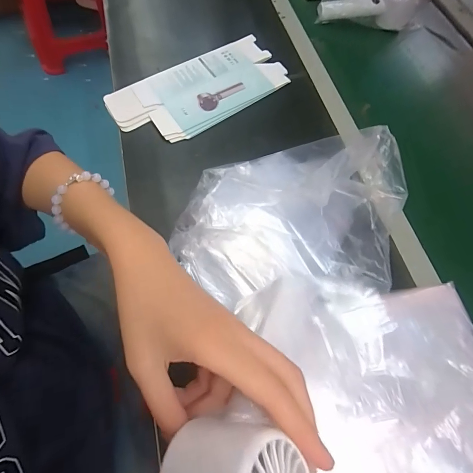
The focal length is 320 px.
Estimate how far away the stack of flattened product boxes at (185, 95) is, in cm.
49.1
